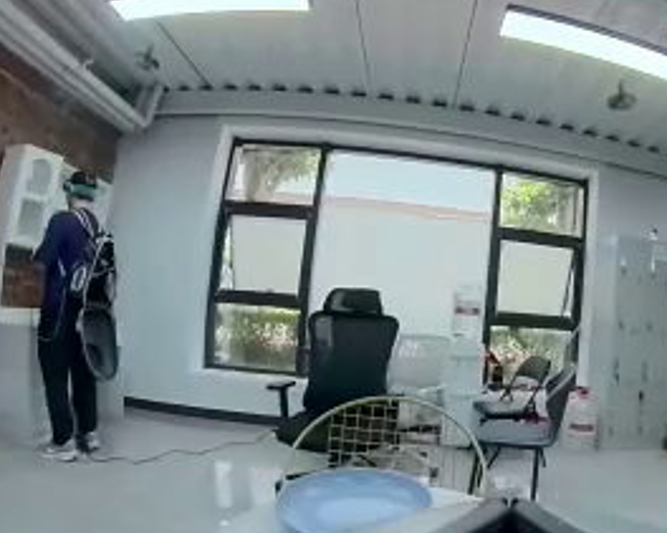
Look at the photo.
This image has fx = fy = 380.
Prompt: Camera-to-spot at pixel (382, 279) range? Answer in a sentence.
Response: The camera is separated from the spot at pixel (382, 279) by 352 cm.

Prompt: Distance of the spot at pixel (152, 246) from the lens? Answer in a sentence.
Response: Measured from the camera, the spot at pixel (152, 246) is 377 cm away.

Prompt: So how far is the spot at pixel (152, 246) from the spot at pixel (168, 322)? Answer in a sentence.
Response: The distance from the spot at pixel (152, 246) to the spot at pixel (168, 322) is 70 cm.

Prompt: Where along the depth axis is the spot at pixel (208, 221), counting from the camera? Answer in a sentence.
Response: The spot at pixel (208, 221) is at a depth of 374 cm.

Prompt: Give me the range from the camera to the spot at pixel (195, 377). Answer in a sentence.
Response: The spot at pixel (195, 377) has a depth from the camera of 353 cm.

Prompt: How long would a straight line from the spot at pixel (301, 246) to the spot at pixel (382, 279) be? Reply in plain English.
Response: Straight-line distance, the spot at pixel (301, 246) to the spot at pixel (382, 279): 81 cm.

